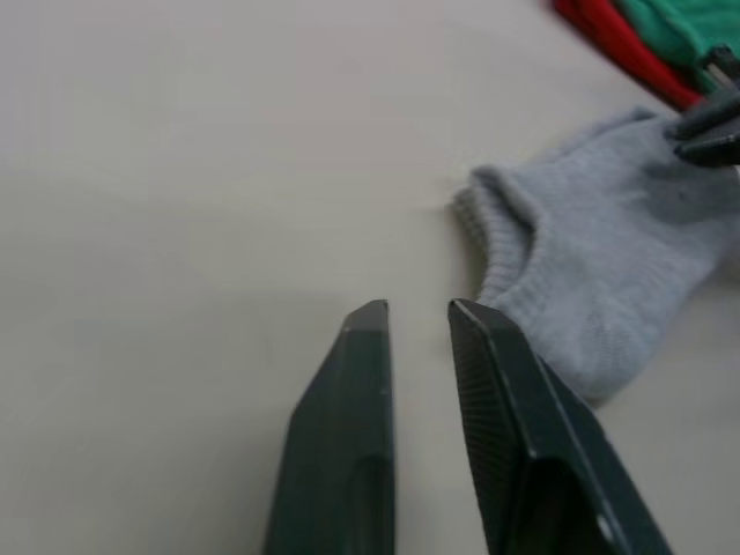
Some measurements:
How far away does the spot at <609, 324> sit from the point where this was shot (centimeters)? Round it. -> 15 cm
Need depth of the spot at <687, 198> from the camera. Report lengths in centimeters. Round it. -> 21 cm
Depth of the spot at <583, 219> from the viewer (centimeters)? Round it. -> 18 cm
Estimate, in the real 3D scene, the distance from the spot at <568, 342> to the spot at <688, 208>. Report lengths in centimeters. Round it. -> 12 cm
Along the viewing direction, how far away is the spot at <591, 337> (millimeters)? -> 143 mm
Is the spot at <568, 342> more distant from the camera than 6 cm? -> Yes
